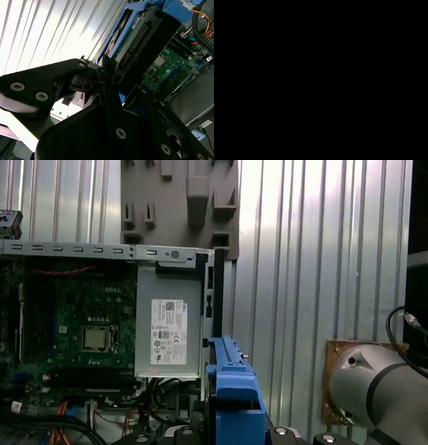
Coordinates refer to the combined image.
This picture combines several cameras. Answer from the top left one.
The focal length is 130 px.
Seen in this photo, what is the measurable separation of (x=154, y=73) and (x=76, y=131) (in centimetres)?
46.3

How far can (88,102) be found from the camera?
0.347ft

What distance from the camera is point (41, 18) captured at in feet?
1.410

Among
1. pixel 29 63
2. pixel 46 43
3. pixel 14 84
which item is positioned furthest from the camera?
pixel 29 63

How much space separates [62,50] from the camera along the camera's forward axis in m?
0.479

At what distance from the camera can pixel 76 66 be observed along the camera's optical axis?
0.107 metres

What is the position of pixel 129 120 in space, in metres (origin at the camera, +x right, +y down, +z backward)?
(0.014, 0.025, -0.082)

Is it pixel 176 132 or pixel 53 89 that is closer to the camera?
pixel 53 89

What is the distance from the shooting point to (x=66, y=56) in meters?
0.489

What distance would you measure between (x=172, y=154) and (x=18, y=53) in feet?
1.895

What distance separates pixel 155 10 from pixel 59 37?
0.420 m

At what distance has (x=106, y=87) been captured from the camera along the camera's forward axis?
9.5 centimetres

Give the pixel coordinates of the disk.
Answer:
(133, 37)

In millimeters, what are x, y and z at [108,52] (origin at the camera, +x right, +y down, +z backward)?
(2, -36, -180)

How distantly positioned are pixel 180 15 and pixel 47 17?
443 millimetres

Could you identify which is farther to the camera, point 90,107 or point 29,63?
point 29,63

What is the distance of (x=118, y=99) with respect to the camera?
9.2 cm

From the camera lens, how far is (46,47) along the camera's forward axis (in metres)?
0.477
